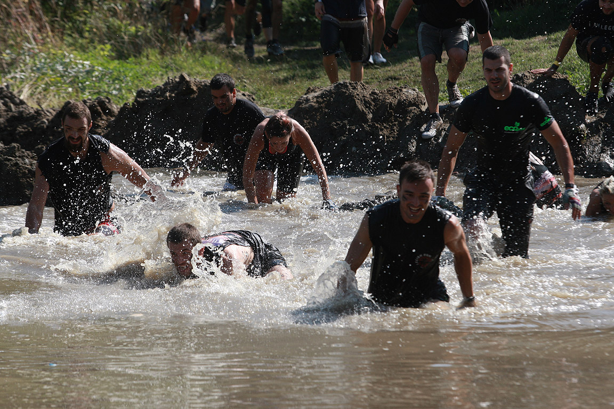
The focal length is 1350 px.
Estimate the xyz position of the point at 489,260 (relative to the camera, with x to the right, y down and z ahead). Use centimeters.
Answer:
(148, 46, 1102)

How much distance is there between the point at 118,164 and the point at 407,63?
13599mm

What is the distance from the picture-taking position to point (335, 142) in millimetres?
19437

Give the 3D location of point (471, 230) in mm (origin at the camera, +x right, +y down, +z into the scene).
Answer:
(1307, 205, 10711)

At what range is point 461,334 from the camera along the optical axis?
7.70m

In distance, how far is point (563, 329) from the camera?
7.82 meters

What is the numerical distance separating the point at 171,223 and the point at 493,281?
338 centimetres

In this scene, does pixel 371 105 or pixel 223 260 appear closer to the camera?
pixel 223 260

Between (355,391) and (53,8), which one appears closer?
(355,391)

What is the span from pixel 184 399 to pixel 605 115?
1334cm

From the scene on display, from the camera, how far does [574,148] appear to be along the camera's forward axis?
17.8 m

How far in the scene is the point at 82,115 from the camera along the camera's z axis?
39.7 feet

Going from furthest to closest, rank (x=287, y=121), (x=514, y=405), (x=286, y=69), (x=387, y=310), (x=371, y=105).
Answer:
(x=286, y=69) > (x=371, y=105) > (x=287, y=121) > (x=387, y=310) > (x=514, y=405)

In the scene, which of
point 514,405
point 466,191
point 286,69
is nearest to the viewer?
point 514,405

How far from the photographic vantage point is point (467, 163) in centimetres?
1830

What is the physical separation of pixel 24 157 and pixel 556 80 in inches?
280

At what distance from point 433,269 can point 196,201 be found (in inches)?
197

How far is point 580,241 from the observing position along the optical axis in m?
12.3

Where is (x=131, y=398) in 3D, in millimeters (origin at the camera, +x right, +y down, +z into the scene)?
(-769, 848, 5918)

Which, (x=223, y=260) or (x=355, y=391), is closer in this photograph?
(x=355, y=391)

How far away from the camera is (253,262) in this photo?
10.8m

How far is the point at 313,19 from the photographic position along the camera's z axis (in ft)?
105

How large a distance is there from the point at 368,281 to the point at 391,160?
9.02 metres
